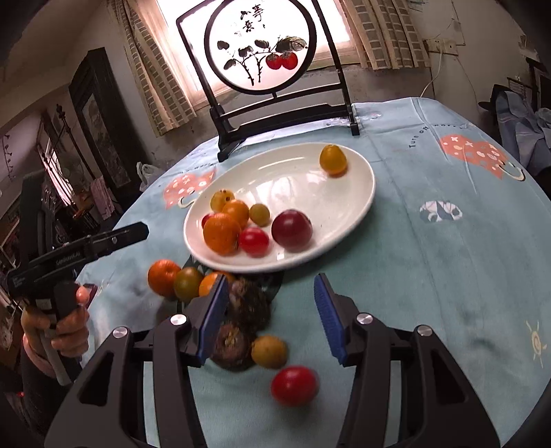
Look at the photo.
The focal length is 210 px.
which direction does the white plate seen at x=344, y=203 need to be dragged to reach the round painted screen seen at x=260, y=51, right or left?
left

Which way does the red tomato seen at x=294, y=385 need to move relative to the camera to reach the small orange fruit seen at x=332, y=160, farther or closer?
farther

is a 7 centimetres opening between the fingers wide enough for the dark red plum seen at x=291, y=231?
yes

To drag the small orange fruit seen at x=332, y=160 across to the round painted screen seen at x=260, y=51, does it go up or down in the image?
up

